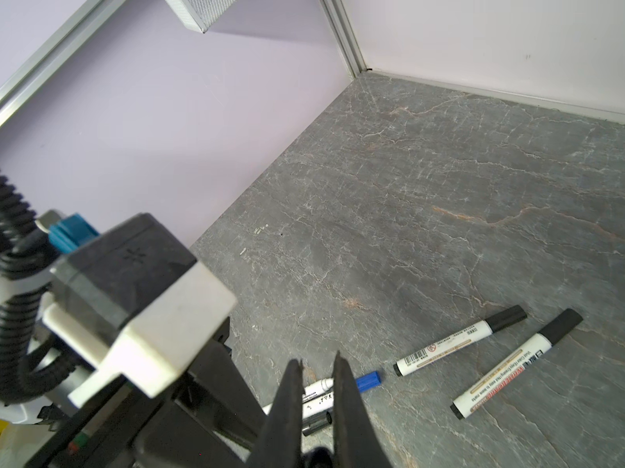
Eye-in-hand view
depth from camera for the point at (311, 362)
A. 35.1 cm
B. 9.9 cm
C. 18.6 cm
A
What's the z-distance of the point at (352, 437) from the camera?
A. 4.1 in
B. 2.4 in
B
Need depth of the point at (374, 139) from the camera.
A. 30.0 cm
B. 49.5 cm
B
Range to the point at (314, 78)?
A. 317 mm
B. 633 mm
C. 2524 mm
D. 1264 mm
B
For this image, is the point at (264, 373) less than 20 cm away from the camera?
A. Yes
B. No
B
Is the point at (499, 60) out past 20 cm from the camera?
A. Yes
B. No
A
